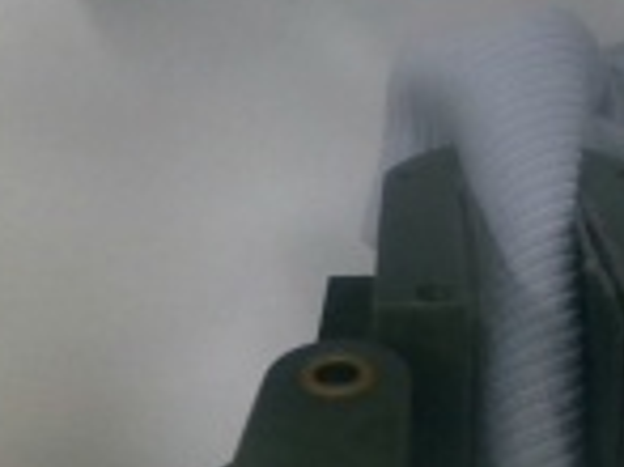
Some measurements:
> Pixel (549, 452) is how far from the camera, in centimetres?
7.9 centimetres
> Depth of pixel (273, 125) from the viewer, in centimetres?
18.1 centimetres
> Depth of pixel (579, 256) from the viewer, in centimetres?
8.7 centimetres
